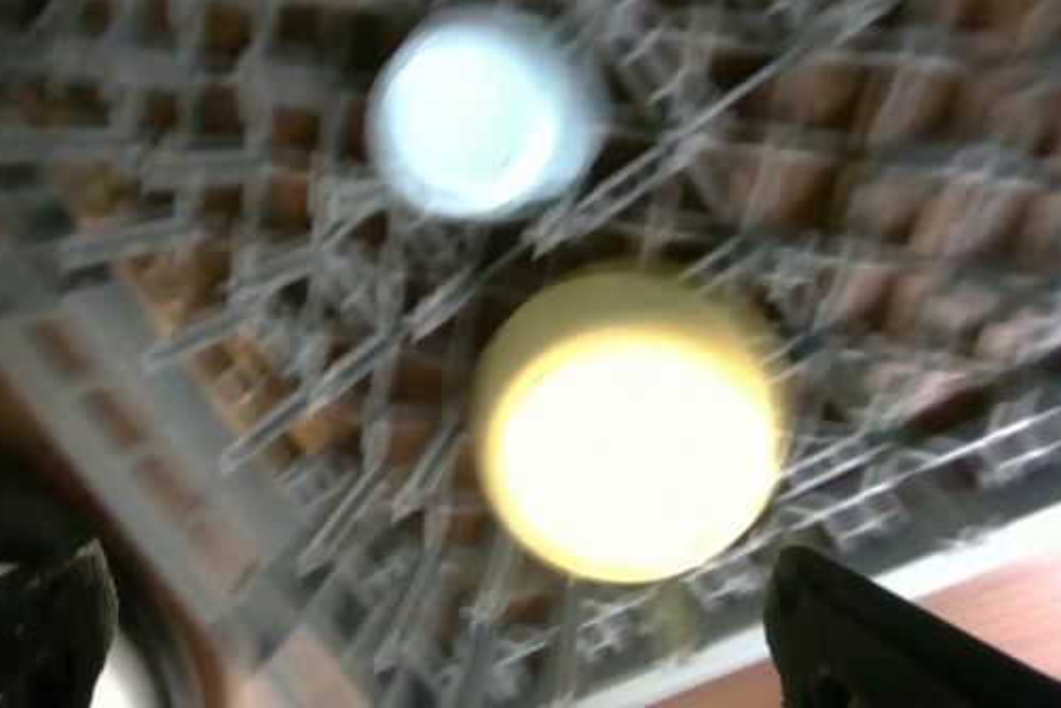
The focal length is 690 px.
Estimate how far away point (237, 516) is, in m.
0.334
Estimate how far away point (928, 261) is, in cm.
27.6
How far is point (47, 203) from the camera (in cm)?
35.4
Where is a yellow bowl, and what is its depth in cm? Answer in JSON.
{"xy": [626, 415], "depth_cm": 23.2}
